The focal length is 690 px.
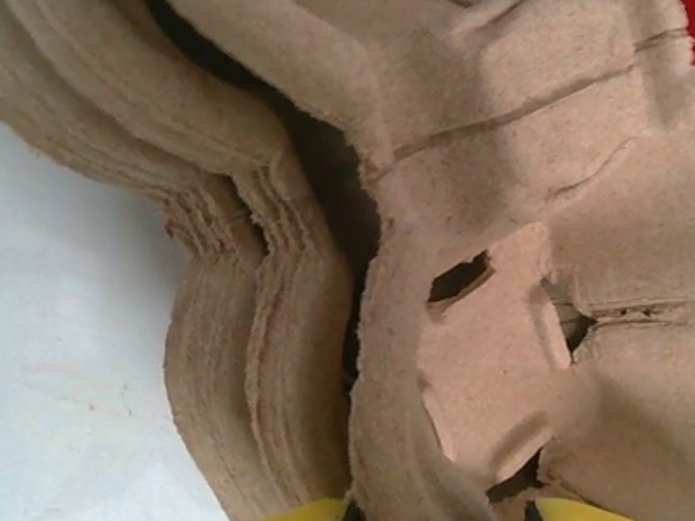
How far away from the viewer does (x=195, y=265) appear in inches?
5.09

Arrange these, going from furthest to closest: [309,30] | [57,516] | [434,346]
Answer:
[57,516], [434,346], [309,30]

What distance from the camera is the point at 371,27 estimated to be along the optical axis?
0.306ft

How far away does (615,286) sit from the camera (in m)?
0.147

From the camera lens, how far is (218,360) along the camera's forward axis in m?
0.116

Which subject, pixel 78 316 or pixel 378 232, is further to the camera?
pixel 78 316

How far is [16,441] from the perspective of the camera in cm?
16.4

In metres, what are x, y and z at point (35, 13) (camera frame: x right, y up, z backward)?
(-0.035, 0.028, -0.084)

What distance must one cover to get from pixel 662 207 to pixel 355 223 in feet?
0.247

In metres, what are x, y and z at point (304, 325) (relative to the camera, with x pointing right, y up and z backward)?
(-0.006, -0.009, -0.096)

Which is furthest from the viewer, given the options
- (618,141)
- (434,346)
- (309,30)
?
(434,346)

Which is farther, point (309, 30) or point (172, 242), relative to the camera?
point (172, 242)

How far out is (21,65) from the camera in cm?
10.2

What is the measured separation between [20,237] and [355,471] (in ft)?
0.377

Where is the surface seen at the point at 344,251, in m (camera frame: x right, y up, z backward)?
(0.000, 0.001, -0.096)

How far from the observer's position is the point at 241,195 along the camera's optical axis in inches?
4.10

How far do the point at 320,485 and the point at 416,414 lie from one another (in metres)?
0.022

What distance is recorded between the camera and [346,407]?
0.097 metres

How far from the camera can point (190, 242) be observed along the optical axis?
0.128 m

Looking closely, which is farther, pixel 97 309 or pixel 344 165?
pixel 97 309

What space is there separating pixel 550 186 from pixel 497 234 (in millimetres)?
10

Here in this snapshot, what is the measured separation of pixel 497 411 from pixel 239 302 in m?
0.063
